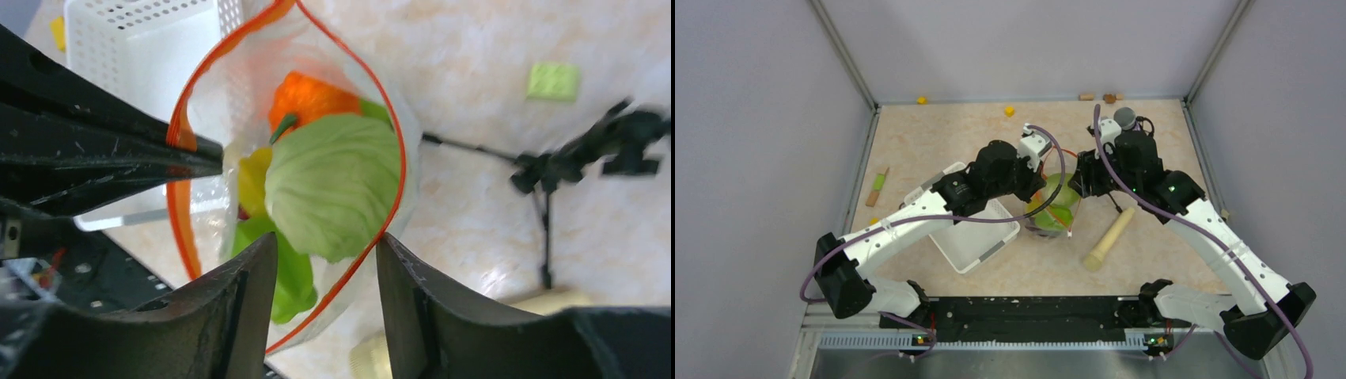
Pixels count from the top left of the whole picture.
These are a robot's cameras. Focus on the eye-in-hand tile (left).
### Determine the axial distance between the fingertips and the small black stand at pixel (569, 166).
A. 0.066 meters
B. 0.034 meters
A. 0.066 meters

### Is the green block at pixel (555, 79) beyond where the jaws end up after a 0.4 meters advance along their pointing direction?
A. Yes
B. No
B. No

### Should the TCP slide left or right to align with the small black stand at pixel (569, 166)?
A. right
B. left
A. right

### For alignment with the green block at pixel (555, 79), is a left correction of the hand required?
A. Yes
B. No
B. No

